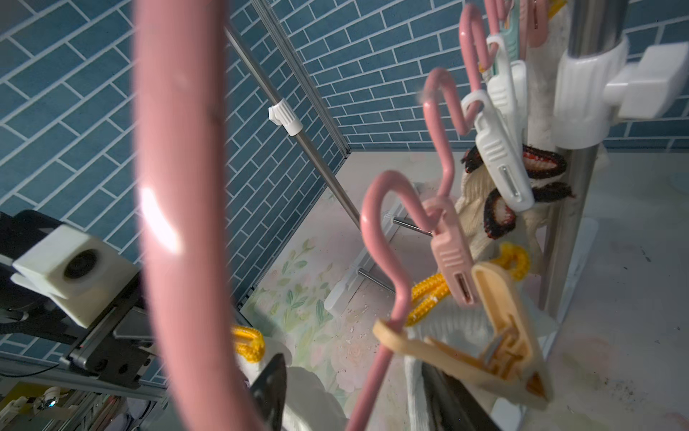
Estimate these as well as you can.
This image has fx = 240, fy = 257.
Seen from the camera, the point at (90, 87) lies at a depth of 52 cm.
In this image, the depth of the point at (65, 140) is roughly 51 cm.
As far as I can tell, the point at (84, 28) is 50 cm from the camera.
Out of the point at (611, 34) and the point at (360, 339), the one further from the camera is the point at (360, 339).
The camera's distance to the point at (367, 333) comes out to 53 cm.
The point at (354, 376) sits 49 cm from the camera.
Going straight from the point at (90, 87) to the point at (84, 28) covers 11 cm.
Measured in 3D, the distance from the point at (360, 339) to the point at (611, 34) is 53 cm.
